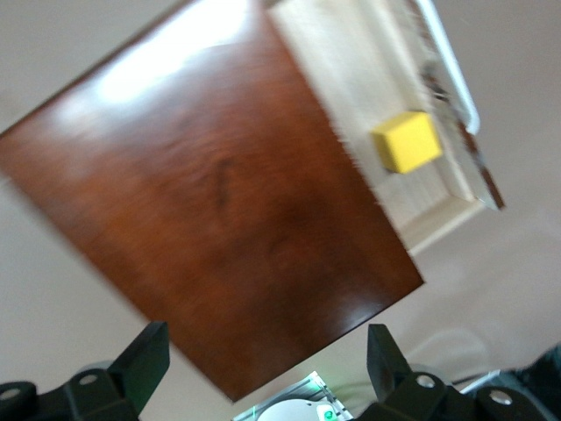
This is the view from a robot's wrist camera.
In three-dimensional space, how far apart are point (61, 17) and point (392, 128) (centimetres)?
~42 centimetres
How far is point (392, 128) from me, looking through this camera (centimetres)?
~38 centimetres
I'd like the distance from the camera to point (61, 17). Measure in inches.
~16 inches
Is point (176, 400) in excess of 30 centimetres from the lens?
yes
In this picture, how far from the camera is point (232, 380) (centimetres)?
~37 centimetres
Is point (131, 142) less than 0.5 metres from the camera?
yes
